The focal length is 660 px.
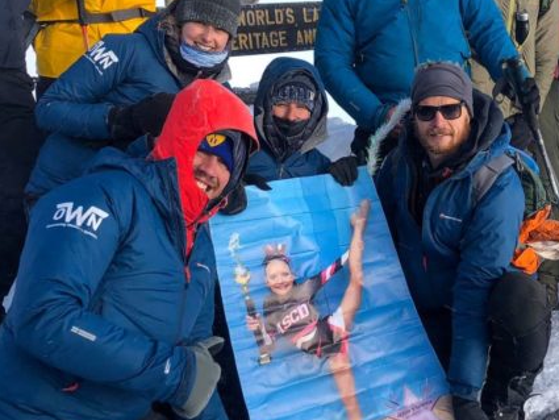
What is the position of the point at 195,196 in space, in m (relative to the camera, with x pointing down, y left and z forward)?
(-0.05, 0.29, 2.34)

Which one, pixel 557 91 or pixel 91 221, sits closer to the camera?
pixel 91 221

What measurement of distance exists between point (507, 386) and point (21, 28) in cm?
325

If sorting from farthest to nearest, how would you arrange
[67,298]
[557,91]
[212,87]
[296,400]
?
[557,91] → [296,400] → [212,87] → [67,298]

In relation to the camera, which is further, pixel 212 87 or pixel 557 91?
pixel 557 91

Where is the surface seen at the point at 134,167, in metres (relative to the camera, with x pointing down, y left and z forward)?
(-0.14, 0.48, 2.22)

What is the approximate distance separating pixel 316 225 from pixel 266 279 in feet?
1.28

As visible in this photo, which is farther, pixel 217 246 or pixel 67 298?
pixel 217 246

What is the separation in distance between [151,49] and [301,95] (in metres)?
0.76

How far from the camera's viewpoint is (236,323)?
2.97 meters

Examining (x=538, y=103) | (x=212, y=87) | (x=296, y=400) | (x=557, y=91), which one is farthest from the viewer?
(x=557, y=91)

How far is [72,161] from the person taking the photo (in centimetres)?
320

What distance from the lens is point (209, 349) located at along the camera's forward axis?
2.66 meters

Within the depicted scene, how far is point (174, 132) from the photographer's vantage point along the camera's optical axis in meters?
2.29

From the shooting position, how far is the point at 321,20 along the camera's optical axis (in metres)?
3.98

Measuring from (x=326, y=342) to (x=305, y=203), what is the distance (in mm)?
699

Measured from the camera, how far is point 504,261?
2815 millimetres

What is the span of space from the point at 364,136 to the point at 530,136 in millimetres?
1128

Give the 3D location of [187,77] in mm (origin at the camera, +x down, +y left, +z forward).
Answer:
(-642, 443, 3240)

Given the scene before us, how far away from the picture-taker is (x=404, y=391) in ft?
9.65

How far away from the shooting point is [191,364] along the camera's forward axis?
2.34m

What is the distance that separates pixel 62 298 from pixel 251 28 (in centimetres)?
419

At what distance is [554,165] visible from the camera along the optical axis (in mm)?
4615
